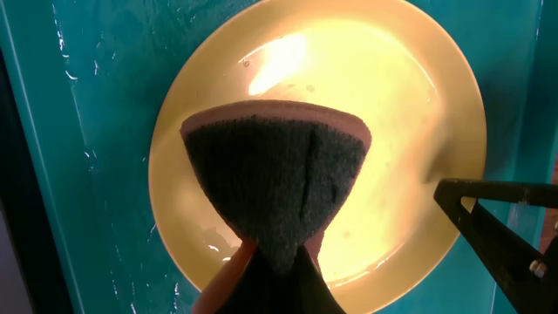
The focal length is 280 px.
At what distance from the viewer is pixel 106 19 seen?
130 mm

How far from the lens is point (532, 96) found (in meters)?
0.188

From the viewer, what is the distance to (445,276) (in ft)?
0.690

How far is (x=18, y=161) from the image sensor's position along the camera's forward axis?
0.416 feet

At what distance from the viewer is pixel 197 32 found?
139 mm

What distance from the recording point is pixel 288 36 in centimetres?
14.6

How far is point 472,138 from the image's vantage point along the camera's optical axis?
0.179 m

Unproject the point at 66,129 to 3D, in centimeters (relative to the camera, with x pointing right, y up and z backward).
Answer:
(-10.1, 1.3, -13.3)

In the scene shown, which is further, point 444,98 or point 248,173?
point 444,98

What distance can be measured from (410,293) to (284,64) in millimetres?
185

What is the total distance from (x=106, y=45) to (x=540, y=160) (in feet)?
0.902

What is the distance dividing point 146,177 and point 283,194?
0.100 m

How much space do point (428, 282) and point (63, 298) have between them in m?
0.233

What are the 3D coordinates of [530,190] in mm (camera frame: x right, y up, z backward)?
(116, -15, -129)

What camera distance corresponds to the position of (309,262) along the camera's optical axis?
79 mm

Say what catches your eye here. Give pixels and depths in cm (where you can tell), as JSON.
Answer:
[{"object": "round pale yellow-green plastic plate", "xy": [393, 131], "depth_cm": 17.1}, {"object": "orange-pink backing", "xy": [272, 109]}]

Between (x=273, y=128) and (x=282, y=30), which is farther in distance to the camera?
(x=282, y=30)

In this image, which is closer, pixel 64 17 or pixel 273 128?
pixel 273 128
